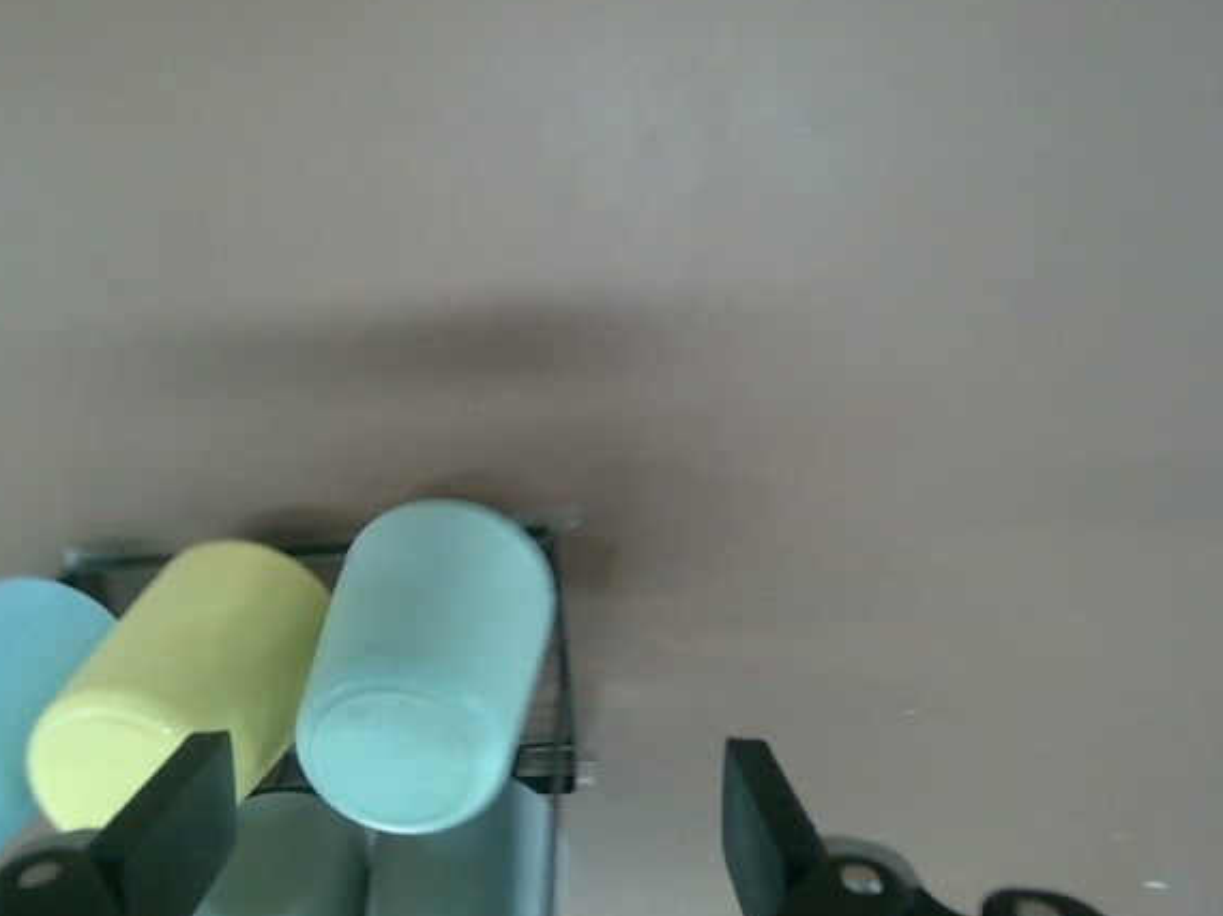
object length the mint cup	9.7 cm
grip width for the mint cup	6.2 cm
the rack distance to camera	38.7 cm
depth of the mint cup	21.5 cm
